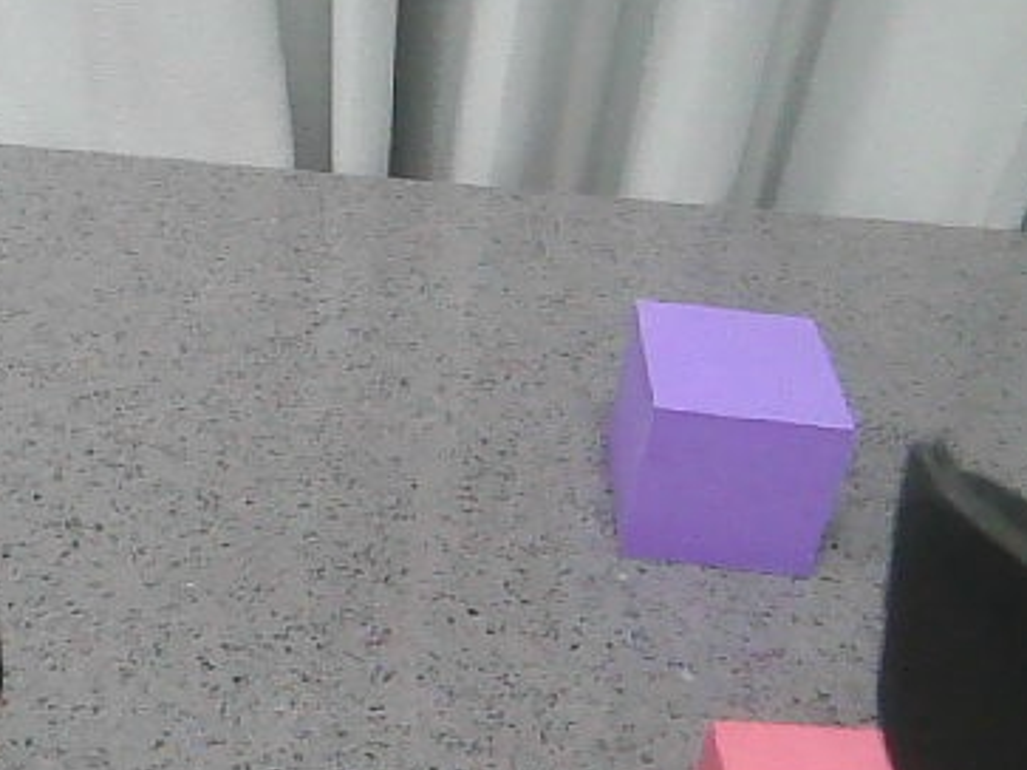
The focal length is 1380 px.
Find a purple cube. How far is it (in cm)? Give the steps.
Pixel: (731, 428)
Edges: (716, 566), (746, 313)
Size in pixels = √((746 - 716)² + (566 - 313)²) = 255 px
Physical size ≈ 8.2 cm
Depth = focal length · physical size / size in pixels = 1380 · 8.2 / 255 = 44.4 cm
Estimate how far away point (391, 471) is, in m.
0.47
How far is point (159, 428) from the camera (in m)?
0.47
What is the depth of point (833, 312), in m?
0.59
